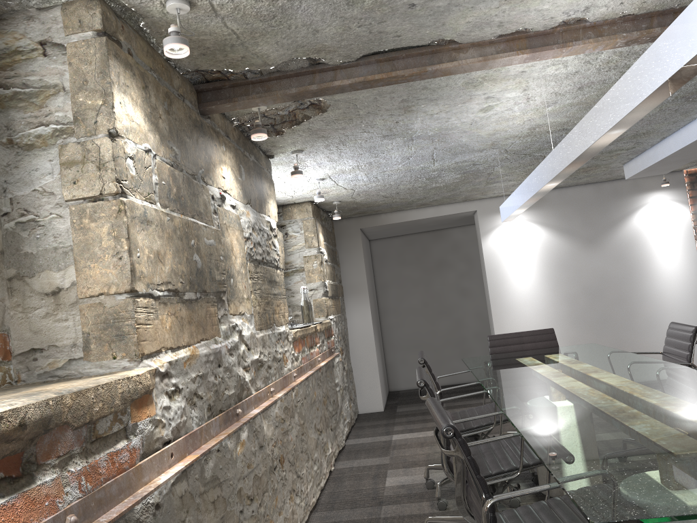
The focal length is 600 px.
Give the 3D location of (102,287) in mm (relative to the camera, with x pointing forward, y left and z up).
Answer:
(1678, 684, -71)

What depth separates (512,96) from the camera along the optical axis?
3.15 metres

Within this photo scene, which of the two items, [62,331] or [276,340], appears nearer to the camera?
[62,331]

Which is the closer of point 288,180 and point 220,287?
point 220,287

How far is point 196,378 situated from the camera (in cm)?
203

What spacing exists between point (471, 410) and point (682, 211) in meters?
4.05

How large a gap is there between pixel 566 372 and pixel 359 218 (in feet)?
13.0

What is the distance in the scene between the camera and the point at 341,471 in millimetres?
4360

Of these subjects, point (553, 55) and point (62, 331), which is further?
point (553, 55)

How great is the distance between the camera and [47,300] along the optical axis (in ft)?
5.58

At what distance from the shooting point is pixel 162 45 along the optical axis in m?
2.10

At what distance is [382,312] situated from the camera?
7982mm

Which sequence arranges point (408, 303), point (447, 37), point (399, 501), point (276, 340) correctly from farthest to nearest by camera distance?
point (408, 303) → point (399, 501) → point (276, 340) → point (447, 37)

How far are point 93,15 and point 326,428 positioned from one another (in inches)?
132

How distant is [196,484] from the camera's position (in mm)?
1913

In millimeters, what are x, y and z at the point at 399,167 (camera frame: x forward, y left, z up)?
(4485, -382, 700)

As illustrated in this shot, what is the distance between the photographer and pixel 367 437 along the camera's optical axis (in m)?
5.37

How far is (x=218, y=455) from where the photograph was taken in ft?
6.96

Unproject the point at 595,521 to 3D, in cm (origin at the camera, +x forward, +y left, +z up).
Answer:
(115, -47, -49)

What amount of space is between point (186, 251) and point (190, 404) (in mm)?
521

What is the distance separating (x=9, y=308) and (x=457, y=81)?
2.09 m

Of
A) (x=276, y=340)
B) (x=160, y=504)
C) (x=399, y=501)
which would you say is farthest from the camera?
(x=399, y=501)

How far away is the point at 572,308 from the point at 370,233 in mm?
2452
